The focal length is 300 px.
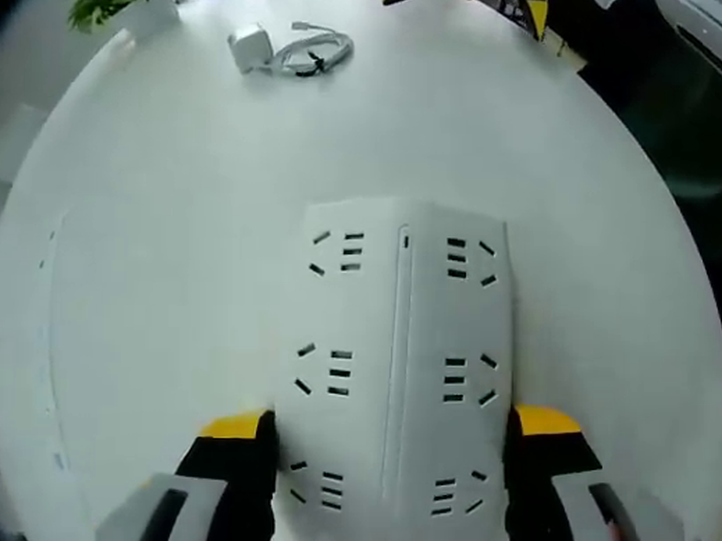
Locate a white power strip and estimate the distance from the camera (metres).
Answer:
(398, 358), 0.090 metres

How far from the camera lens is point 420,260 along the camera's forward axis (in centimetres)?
10.2

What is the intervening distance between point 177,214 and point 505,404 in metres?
0.204

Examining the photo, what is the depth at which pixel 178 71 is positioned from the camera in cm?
24.4

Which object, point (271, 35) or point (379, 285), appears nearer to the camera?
point (379, 285)

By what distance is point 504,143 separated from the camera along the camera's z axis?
159 millimetres

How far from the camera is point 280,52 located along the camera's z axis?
21.4cm

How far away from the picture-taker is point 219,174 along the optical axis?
169 millimetres

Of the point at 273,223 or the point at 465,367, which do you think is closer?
the point at 465,367

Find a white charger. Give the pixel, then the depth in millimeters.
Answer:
(249,46), 191 millimeters

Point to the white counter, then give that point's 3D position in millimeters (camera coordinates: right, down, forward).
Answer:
(173, 231), at (-119, -25, 158)

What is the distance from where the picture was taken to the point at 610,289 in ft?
0.400

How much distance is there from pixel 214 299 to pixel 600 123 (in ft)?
1.036

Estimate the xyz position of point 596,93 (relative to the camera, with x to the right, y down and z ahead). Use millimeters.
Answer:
(229, -181, 181)

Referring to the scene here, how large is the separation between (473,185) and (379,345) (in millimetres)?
107

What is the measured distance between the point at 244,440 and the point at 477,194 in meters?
0.156

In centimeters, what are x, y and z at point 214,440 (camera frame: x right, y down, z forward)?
(-4.9, 5.5, 7.6)

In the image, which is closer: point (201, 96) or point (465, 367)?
point (465, 367)

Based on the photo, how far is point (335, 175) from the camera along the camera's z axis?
158 mm

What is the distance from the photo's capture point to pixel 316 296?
0.105 metres
